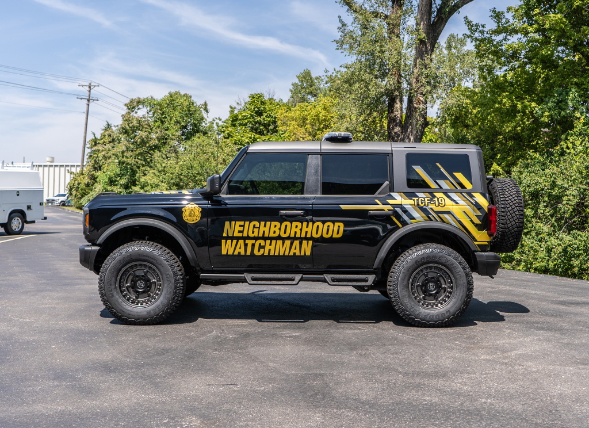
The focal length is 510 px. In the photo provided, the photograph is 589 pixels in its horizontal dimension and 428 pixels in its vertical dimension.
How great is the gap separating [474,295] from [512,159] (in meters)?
11.7

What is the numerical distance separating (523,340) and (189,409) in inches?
147

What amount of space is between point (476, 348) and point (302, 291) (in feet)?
13.0

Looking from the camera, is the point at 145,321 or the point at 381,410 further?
the point at 145,321

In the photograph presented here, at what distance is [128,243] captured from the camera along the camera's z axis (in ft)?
20.9

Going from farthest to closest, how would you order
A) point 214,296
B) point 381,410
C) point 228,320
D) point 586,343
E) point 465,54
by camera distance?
1. point 465,54
2. point 214,296
3. point 228,320
4. point 586,343
5. point 381,410

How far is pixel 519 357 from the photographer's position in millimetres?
4973

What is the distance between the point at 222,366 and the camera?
467cm

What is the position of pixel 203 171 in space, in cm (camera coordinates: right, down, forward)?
(-421, -199, 2384)

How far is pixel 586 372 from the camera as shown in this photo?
4.55 metres

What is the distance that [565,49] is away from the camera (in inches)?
685

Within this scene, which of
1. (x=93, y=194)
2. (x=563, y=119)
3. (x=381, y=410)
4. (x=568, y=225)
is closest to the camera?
(x=381, y=410)

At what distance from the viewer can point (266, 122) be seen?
165ft

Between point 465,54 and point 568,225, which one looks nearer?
point 568,225

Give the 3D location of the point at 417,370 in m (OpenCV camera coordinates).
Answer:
(1.10, 1.40, 4.59)

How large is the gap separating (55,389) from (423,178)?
4477 millimetres

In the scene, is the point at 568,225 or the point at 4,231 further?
the point at 4,231

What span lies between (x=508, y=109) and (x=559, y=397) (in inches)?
642

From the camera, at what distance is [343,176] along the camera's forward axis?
6250 millimetres

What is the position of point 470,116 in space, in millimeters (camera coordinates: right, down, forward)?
(7376, -4079, 21469)

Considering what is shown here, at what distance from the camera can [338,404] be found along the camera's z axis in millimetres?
3809

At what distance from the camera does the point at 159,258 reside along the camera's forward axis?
6.13 metres

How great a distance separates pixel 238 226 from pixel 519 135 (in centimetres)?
1563
